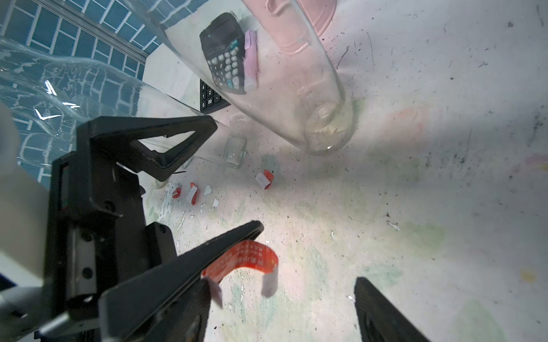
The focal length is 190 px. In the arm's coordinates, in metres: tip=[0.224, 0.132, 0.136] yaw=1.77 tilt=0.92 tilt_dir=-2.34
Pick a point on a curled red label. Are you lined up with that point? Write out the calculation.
Curled red label: at (246, 259)
Going straight down, the gripper lands at: (352, 259)
Gap right in the image ~ -0.024 m
Gap up in the image ~ 0.010 m
Image right, in the arm's axes = (cos(yaw), sin(yaw)) = (cos(1.77), sin(1.77)) = (-0.198, 0.980)
Image up, in the arm's axes = (-sin(yaw), cos(yaw)) = (-0.980, -0.198)
Move = gap right * image right + gap up * image up = -0.024 * (-0.198, 0.980) + 0.010 * (-0.980, -0.198) = (-0.005, -0.025) m
Target = tip + move = (0.224, 0.132) + (-0.005, -0.025) = (0.219, 0.107) m
Distance to move = sqrt((-0.005)**2 + (-0.025)**2) = 0.025 m
Lined up (within 0.02 m)? 0.025 >= 0.02, so no
